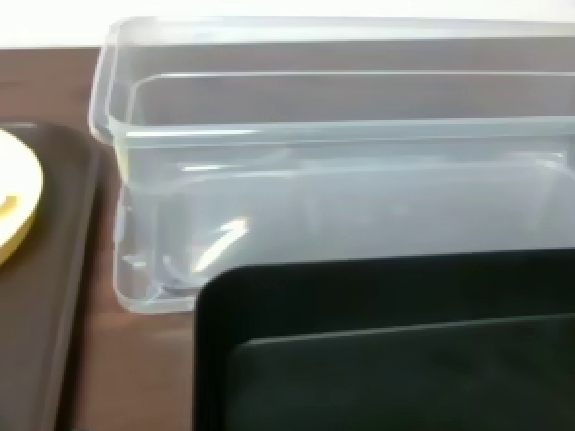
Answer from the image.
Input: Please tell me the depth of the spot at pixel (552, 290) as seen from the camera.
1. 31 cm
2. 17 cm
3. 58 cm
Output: 1.
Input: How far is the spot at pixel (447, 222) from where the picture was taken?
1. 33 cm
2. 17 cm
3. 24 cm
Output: 1.
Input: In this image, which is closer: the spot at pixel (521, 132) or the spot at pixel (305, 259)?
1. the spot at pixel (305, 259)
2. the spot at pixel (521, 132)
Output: 2.
